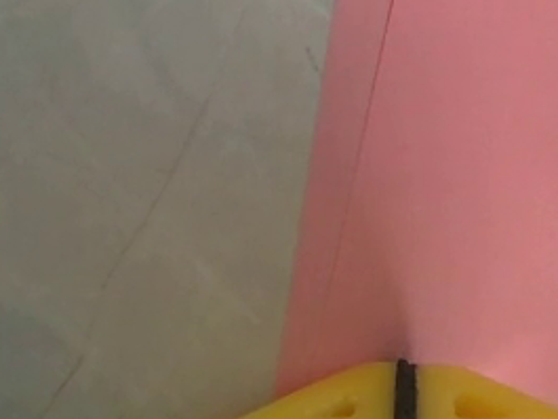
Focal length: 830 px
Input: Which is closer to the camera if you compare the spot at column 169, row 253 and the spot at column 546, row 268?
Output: spot at column 169, row 253
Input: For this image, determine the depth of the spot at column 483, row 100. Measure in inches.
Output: 3
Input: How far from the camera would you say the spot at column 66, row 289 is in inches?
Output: 3
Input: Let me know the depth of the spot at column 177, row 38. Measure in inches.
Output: 3
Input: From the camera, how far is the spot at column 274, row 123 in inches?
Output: 3
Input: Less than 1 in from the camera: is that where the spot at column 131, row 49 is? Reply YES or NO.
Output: NO
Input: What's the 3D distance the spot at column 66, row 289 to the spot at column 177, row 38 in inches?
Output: 1
